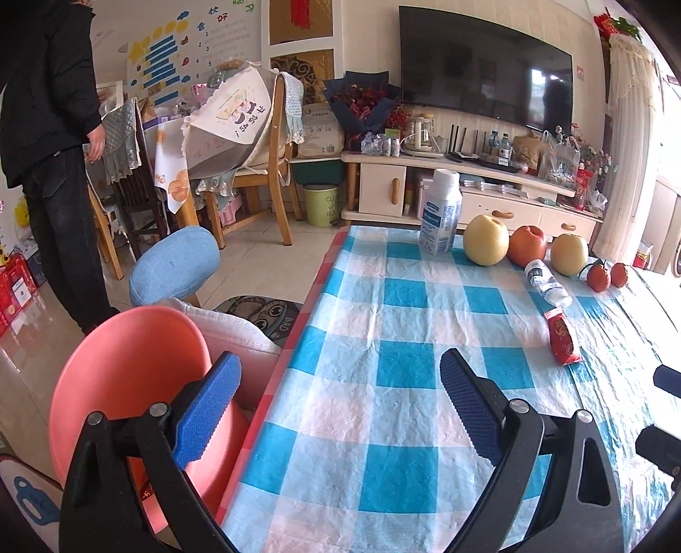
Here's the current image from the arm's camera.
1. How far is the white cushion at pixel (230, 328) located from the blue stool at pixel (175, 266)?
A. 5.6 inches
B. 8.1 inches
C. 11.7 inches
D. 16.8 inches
C. 11.7 inches
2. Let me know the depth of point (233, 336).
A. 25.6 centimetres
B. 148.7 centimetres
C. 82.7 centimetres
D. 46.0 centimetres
A. 25.6 centimetres
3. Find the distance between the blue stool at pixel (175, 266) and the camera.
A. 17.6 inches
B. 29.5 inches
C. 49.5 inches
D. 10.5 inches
A. 17.6 inches
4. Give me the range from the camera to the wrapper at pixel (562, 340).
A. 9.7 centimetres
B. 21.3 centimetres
B. 21.3 centimetres
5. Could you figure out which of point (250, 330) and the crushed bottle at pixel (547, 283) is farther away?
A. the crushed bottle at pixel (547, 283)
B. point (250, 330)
A. the crushed bottle at pixel (547, 283)
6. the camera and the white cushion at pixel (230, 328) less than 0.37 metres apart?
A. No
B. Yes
B. Yes
